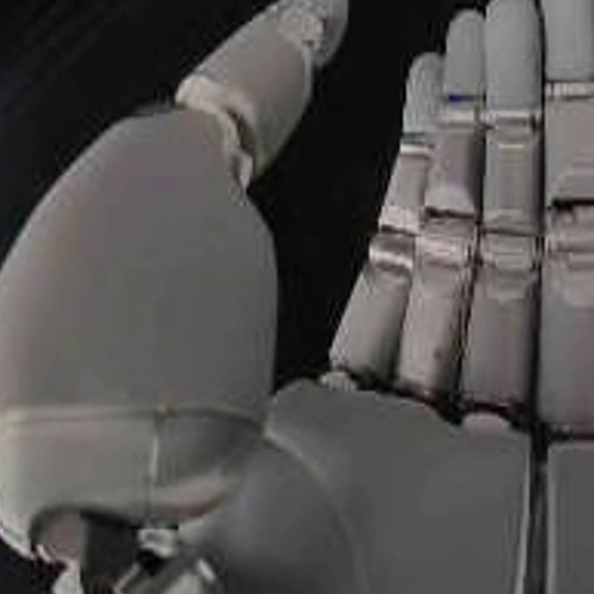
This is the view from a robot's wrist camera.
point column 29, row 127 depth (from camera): 1.09 meters
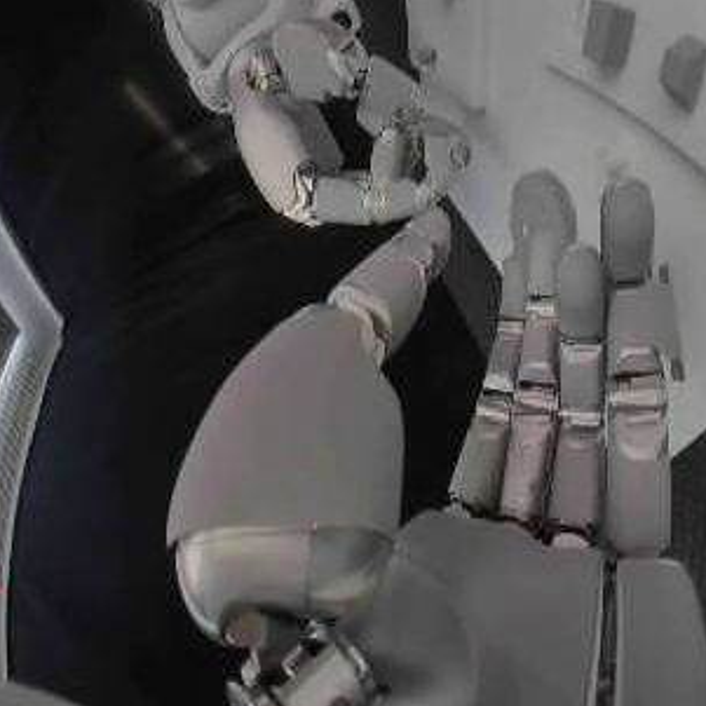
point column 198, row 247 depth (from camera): 1.32 meters
